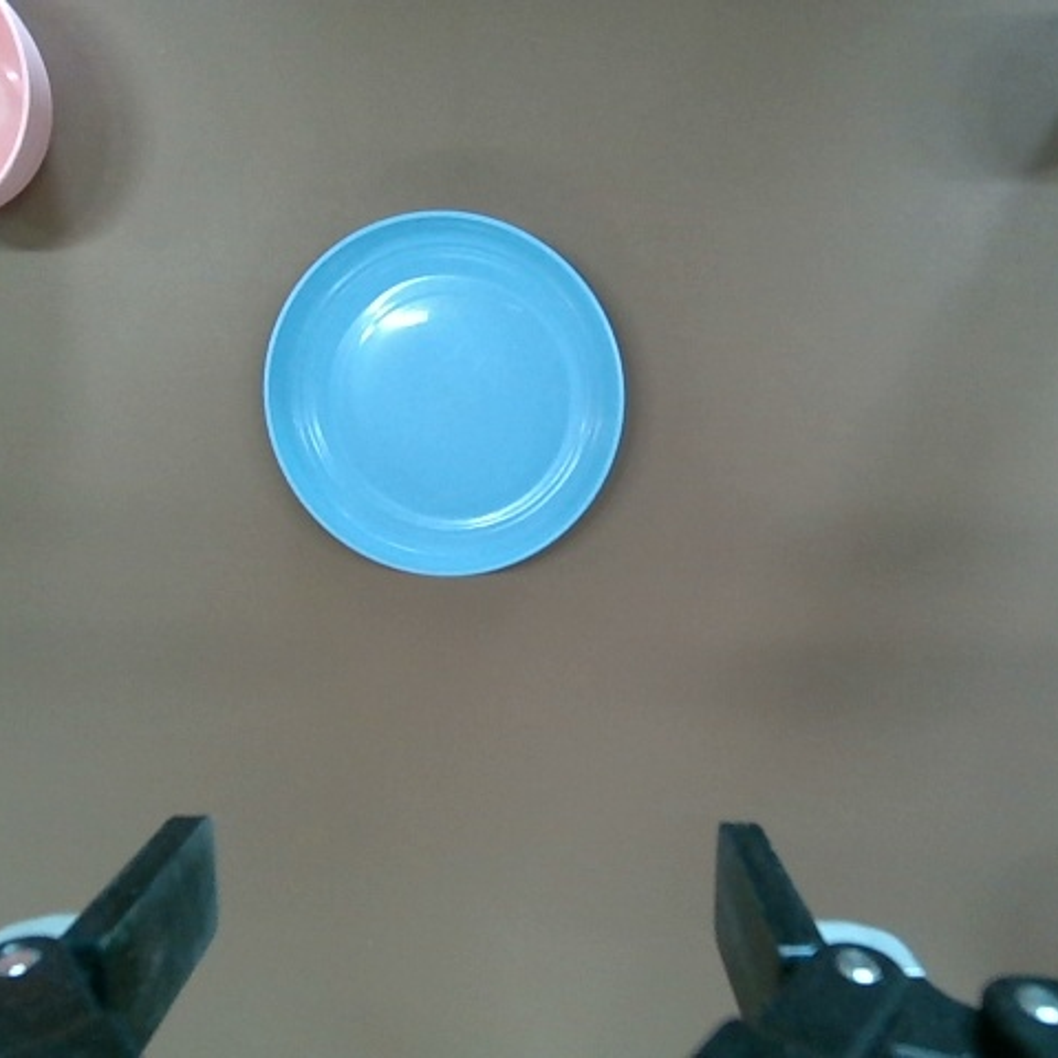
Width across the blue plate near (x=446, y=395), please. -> 7.9 in.
